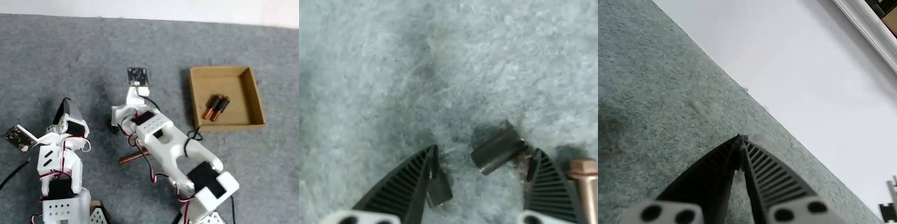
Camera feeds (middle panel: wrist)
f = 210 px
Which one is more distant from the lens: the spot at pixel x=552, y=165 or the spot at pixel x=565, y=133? the spot at pixel x=565, y=133
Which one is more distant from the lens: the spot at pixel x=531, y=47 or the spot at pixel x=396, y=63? the spot at pixel x=396, y=63
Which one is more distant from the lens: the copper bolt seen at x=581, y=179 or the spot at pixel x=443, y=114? the spot at pixel x=443, y=114
